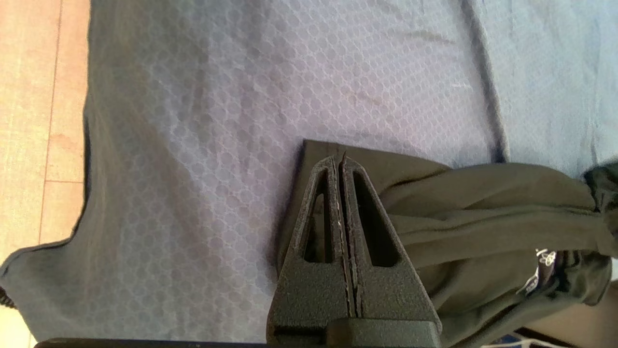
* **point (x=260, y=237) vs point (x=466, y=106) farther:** point (x=466, y=106)
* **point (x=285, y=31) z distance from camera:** 17 cm
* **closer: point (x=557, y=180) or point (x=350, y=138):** point (x=350, y=138)
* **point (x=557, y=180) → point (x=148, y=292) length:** 37 cm
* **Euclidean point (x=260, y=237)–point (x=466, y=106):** 20 cm
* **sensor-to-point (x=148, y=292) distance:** 17 cm
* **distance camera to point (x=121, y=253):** 18 cm
